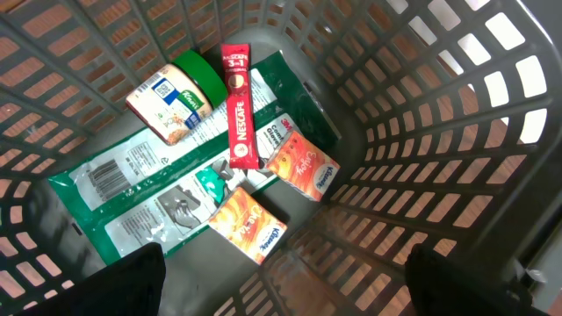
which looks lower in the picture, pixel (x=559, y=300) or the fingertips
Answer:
In the picture, pixel (x=559, y=300) appears lower than the fingertips.
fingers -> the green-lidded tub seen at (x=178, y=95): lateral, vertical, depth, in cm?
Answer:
10.0 cm left, 0.6 cm up and 20.2 cm forward from the fingertips.
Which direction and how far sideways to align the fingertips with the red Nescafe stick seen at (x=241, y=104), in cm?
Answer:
5.0 cm left to line up with the red Nescafe stick seen at (x=241, y=104).
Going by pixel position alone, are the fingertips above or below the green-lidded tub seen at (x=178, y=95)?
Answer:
The fingertips appear below the green-lidded tub seen at (x=178, y=95) in the shot.
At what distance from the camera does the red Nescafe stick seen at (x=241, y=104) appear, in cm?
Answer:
Depth: 33.8 cm.
